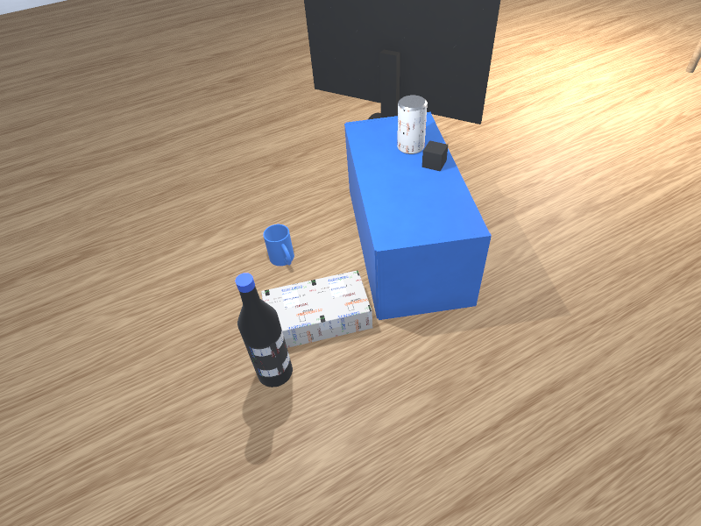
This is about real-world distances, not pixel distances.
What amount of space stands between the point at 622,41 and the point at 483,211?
4.244ft

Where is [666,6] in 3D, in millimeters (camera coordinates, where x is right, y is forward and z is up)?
(1477, 2233, 1199)

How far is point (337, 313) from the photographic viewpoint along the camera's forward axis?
1.042 meters

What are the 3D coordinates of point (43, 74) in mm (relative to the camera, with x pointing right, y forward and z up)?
(-1366, 2124, 836)

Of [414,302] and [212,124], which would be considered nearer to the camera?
[414,302]

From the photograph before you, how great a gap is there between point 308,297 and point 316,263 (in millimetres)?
179

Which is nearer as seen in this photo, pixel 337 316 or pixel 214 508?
pixel 214 508

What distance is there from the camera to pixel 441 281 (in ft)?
3.389

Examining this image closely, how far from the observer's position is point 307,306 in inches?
41.76

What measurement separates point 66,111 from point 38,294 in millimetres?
994

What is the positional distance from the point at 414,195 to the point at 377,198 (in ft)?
0.267

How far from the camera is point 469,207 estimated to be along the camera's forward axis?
1.012 m

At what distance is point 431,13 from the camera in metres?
1.305

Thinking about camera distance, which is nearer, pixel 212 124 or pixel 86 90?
pixel 212 124

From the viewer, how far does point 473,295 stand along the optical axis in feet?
3.559

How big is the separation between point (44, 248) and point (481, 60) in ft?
4.361

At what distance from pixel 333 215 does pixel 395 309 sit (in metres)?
0.401

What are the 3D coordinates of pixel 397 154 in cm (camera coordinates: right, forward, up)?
(11.4, 115.8, 26.2)

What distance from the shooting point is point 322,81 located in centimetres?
163.7

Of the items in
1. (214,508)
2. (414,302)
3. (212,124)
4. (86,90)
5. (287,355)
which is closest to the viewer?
(214,508)

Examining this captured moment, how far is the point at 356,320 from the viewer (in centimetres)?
105.3

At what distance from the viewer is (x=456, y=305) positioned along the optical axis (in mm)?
1103

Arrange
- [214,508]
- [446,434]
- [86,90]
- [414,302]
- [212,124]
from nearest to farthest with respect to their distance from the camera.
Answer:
[214,508] → [446,434] → [414,302] → [212,124] → [86,90]
